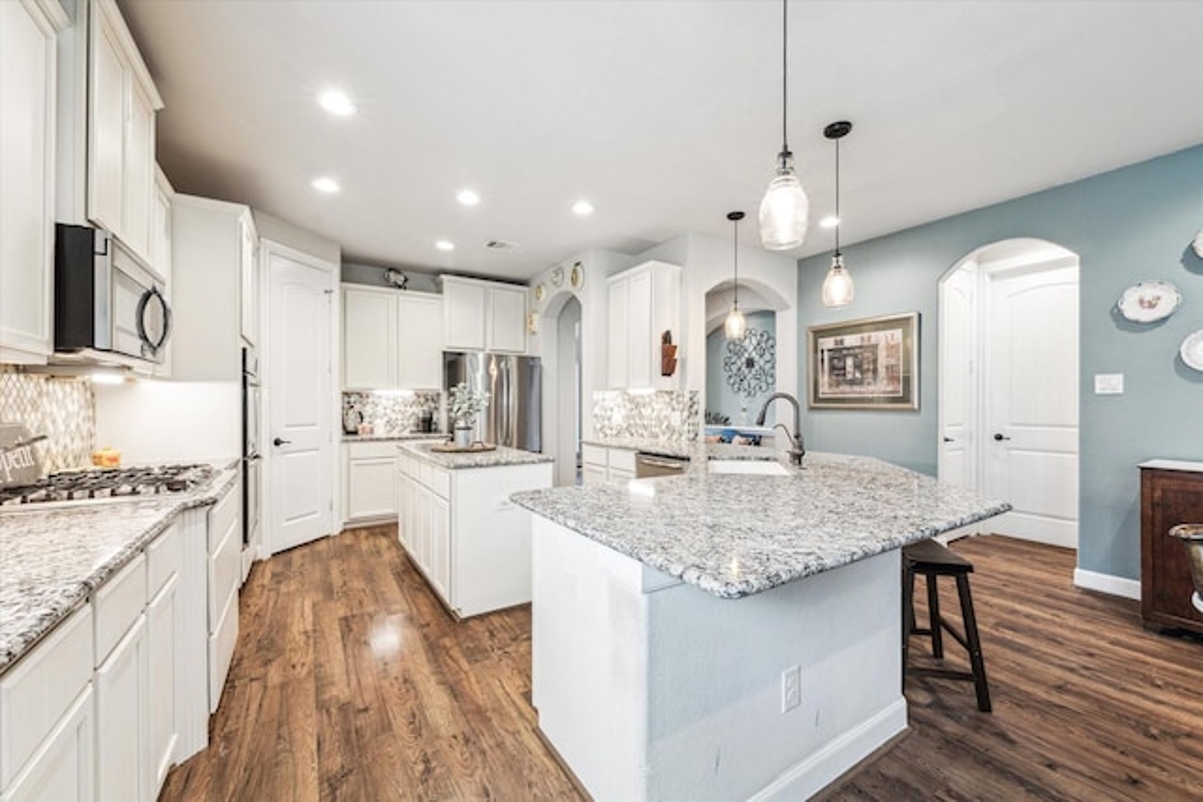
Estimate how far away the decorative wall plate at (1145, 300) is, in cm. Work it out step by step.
Opposite edges: (1118, 312), (1180, 293)
Physical span ≈ 37.9 cm
Span in pixels = √((1180 - 1118)² + (312 - 293)²) = 65 px
Focal length ≈ 500 px
Distance = focal length × physical span / span in pixels = 500 × 37.9 / 65 = 291.5 cm
